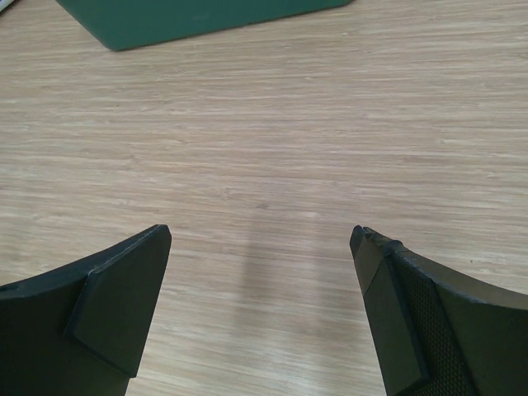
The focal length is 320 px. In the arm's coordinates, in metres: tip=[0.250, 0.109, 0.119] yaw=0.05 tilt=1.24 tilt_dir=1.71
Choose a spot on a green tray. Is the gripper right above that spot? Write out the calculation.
Green tray: pixel (121, 24)
Where the gripper would land: (295, 268)
Error right in the image ~ -0.167 m
Error up in the image ~ 0.246 m
Image right, in the arm's axes = (cos(yaw), sin(yaw)) = (cos(0.05), sin(0.05)) = (0.999, 0.050)
Image up, in the arm's axes = (-sin(yaw), cos(yaw)) = (-0.050, 0.999)
Move = error right * image right + error up * image up = -0.167 * (0.999, 0.050) + 0.246 * (-0.050, 0.999) = (-0.179, 0.237) m
Target = tip + move = (0.250, 0.109) + (-0.179, 0.237) = (0.071, 0.346) m
Distance to move = sqrt((-0.179)**2 + 0.237**2) = 0.297 m
Lined up (within 0.02 m)? 0.297 >= 0.02, so no
